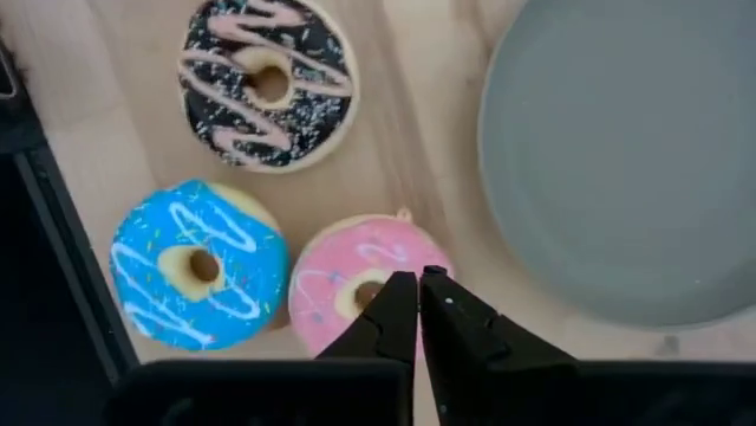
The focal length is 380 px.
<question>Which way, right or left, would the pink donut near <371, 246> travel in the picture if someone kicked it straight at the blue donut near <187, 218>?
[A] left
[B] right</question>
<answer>A</answer>
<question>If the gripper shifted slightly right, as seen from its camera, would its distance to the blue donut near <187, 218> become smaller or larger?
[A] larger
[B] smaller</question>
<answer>A</answer>
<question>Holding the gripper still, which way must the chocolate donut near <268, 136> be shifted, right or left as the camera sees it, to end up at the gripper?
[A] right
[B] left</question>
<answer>A</answer>
